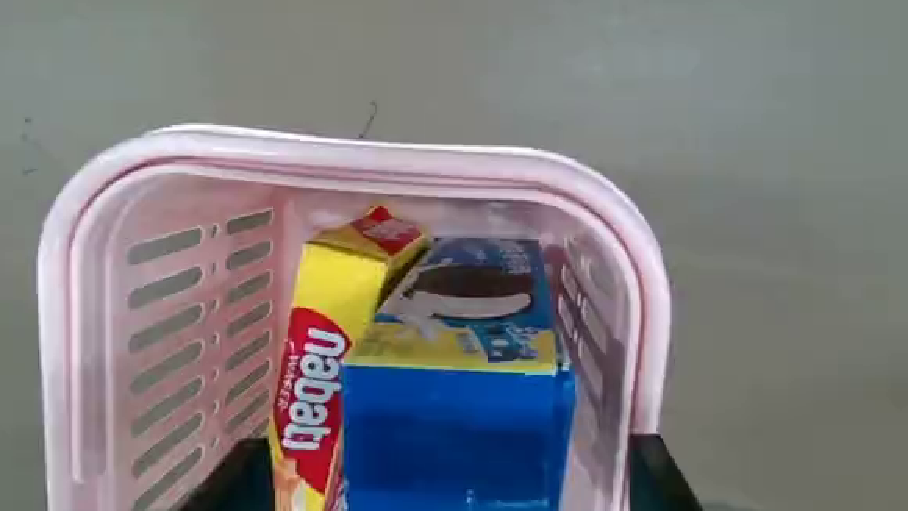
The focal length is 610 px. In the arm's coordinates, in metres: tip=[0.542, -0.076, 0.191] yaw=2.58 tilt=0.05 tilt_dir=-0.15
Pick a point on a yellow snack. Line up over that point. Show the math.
Yellow snack: at (350, 263)
Where the gripper would land: (460, 421)
Gap right in the picture ~ -0.054 m
Gap up in the picture ~ 0.028 m
Picture right, in the arm's axes = (cos(yaw), sin(yaw)) = (cos(2.58), sin(2.58)) = (-0.846, 0.533)
Picture up, in the arm's axes = (-sin(yaw), cos(yaw)) = (-0.533, -0.846)
Move = gap right * picture right + gap up * picture up = -0.054 * (-0.846, 0.533) + 0.028 * (-0.533, -0.846) = (0.031, -0.052) m
Target = tip + move = (0.542, -0.076) + (0.031, -0.052) = (0.573, -0.128) m
Length of the move = sqrt(0.031**2 + (-0.052)**2) = 0.061 m
Lined up already (within 0.02 m)? 0.061 >= 0.02, so no
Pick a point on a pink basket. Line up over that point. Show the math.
Pink basket: at (169, 244)
Where the gripper would land: (460, 421)
Gap right in the picture ~ -0.120 m
Gap up in the picture ~ 0.038 m
Picture right, in the arm's axes = (cos(yaw), sin(yaw)) = (cos(2.58), sin(2.58)) = (-0.846, 0.533)
Picture up, in the arm's axes = (-sin(yaw), cos(yaw)) = (-0.533, -0.846)
Move = gap right * picture right + gap up * picture up = -0.120 * (-0.846, 0.533) + 0.038 * (-0.533, -0.846) = (0.081, -0.096) m
Target = tip + move = (0.542, -0.076) + (0.081, -0.096) = (0.623, -0.172) m
Length of the move = sqrt(0.081**2 + (-0.096)**2) = 0.126 m
Lined up already (within 0.02 m)? 0.126 >= 0.02, so no
